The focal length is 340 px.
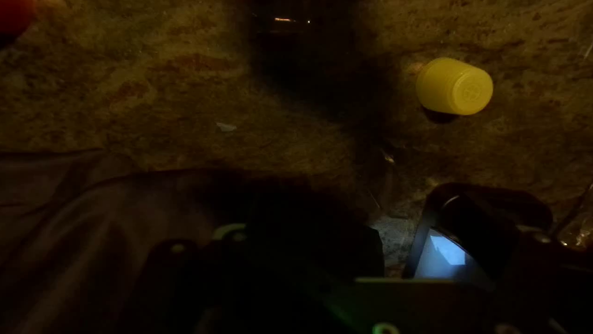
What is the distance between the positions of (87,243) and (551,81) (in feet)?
2.244

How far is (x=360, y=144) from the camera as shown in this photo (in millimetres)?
519

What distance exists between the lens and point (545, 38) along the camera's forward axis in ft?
1.575

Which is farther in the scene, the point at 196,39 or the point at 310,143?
the point at 310,143

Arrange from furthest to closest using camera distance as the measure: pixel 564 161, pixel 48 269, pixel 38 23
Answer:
1. pixel 564 161
2. pixel 38 23
3. pixel 48 269

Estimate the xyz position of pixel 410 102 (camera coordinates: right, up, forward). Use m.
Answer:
(0.168, 0.095, 0.501)

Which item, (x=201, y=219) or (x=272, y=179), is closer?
(x=201, y=219)

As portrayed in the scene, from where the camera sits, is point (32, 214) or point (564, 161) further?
point (564, 161)

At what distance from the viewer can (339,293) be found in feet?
0.271

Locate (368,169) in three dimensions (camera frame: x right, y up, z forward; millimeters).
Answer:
(112, -4, 532)

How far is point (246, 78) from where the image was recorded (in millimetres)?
478

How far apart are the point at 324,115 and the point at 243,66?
13.3 cm

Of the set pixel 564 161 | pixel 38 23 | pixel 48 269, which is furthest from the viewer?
pixel 564 161

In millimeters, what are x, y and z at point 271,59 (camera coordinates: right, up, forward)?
(-35, 148, 471)

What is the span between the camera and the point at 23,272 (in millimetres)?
398

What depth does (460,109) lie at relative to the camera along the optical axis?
426mm

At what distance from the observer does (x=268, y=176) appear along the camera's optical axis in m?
0.527

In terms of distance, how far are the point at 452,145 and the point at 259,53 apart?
32.2 cm

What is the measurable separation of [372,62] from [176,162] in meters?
0.320

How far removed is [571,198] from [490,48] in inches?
11.96

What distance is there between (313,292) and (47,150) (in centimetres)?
55.4

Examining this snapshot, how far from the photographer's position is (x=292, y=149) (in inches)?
20.28

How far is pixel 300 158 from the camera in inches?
20.48
